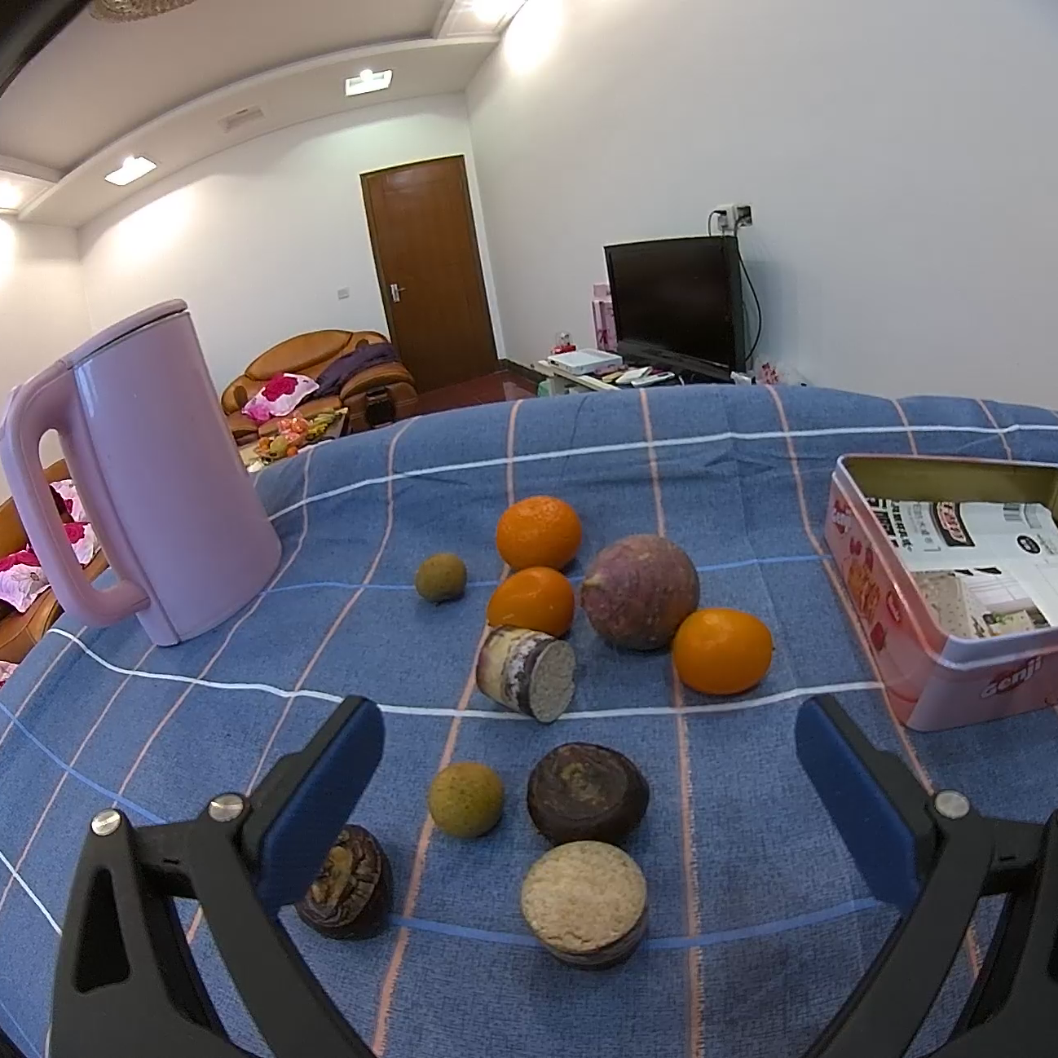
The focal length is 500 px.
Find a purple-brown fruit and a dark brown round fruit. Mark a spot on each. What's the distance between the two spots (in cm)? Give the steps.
Purple-brown fruit: pixel (640, 590), depth ≈ 19.4 cm
Dark brown round fruit: pixel (585, 792), depth ≈ 14.0 cm
Difference in the image plane ≈ 6.2 cm
Depth difference = 19.4 - 14.0 = 5.4 cm
Total distance = sqrt(difference in the image plane^2 + depth difference^2) = sqrt(6.2^2 + 5.4^2) = 8.2 cm
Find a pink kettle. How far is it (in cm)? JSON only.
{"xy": [191, 546], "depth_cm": 25.0}
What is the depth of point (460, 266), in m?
3.66
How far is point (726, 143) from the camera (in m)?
1.18
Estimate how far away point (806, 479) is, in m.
0.28
